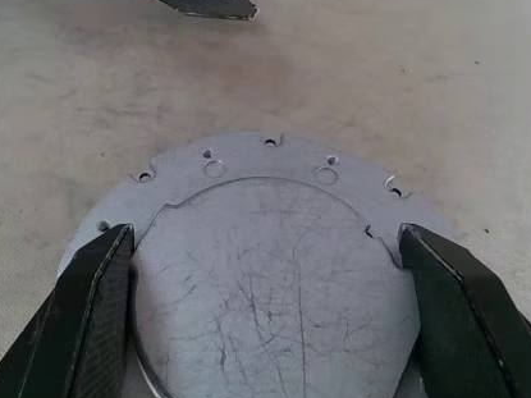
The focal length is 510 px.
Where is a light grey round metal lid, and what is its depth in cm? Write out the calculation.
Location: (277, 311)
Opposite edges: (85, 222), (410, 349)
Size in pixels = sqrt((410 - 85)^2 + (349 - 222)^2) = 349 px
Real size: about 6.9 cm
Depth = focal length * real size / size in pixels = 510 * 6.9 / 349 = 10.1 cm
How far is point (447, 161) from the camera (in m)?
0.136
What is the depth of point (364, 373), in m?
0.086
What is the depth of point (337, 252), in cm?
10.0
